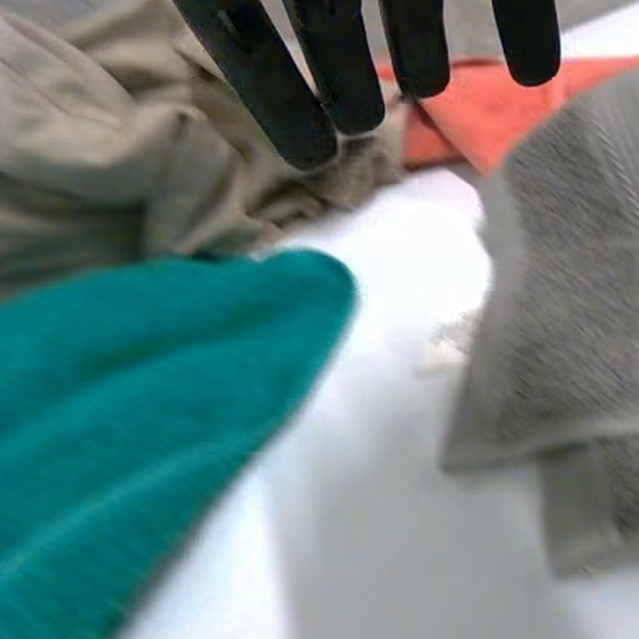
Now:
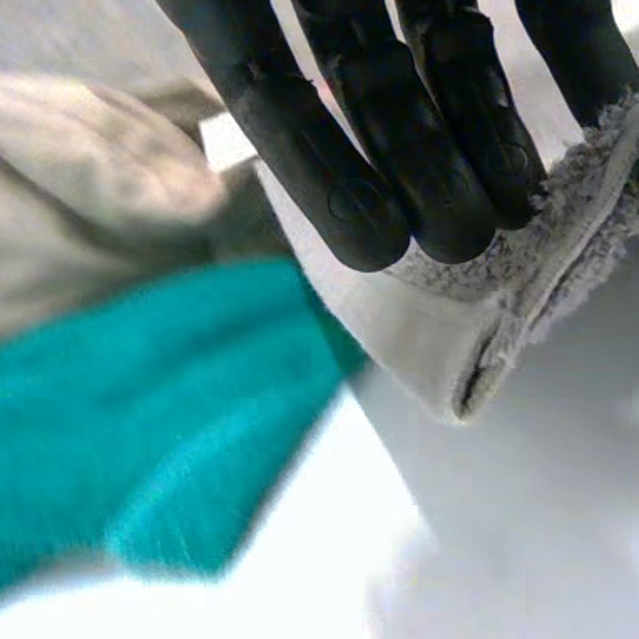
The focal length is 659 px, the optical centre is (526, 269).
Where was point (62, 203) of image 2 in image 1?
out of view
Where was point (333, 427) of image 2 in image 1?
[248, 497]
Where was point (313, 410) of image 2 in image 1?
[227, 472]
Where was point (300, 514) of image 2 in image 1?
[190, 614]
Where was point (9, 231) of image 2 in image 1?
out of view
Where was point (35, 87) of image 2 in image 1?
out of view
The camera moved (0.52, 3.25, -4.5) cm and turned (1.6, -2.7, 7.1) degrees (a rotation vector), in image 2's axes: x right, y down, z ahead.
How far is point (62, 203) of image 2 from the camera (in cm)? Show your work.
In image 1: out of view, so can't triangulate
Estimated depth ~ 38.9 cm
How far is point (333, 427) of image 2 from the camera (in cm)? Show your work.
In image 1: (248, 497)
Lens distortion: small
With the camera's turn undone = (248, 497) rotated by (-1.6, 2.7, -7.1) degrees = (312, 544)
Shift in y = 544 - 427 = 117 px
Pixels from centre = 544 - 269 = 275 px
Depth = (focal length * move down - pixels from centre * move ahead) / shift = (659 * 3.25 - 275 * (-4.5)) / 117 = (2141.75 - (-1237.5)) / 117 = 3379.25 / 117 = 28.9 cm
